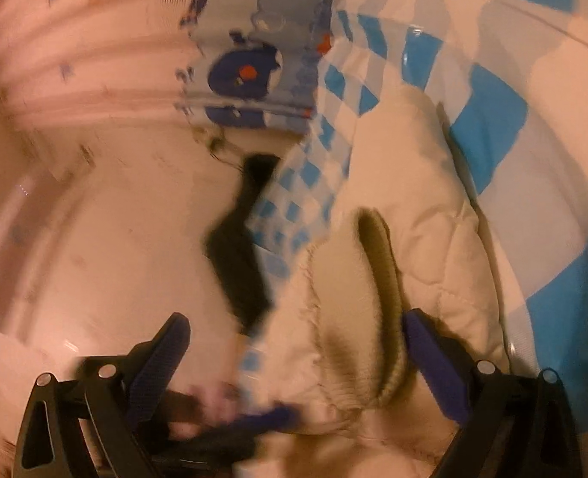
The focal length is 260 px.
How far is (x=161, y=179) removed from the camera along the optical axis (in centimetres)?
128.2

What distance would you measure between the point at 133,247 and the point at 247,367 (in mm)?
825

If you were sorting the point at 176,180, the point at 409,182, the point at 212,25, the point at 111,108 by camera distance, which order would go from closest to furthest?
1. the point at 409,182
2. the point at 212,25
3. the point at 111,108
4. the point at 176,180

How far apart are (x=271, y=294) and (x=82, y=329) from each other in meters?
0.911

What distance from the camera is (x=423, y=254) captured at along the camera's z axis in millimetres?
108

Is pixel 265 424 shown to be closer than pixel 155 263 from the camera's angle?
Yes

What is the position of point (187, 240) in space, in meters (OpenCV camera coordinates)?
(-0.481, 0.007, 1.126)

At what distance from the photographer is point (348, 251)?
12.3cm

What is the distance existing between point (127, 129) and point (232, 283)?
0.988 m

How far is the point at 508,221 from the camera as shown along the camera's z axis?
78 millimetres

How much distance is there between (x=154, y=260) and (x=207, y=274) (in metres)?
0.269

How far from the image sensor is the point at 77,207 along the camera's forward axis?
114.7 centimetres

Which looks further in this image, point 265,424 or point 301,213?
point 301,213

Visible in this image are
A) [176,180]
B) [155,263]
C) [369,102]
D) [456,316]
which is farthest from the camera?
[176,180]

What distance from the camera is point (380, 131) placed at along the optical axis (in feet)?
0.482

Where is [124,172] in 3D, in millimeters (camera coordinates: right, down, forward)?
(-992, -394, 1285)

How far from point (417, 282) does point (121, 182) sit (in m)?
1.577

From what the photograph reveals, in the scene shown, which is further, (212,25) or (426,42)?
(212,25)

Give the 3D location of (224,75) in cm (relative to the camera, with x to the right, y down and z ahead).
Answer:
(-22.2, -52.1, 71.0)

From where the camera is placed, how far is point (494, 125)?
81 mm

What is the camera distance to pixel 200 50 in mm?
658

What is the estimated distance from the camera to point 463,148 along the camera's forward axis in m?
0.117

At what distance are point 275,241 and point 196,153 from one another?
0.759 m
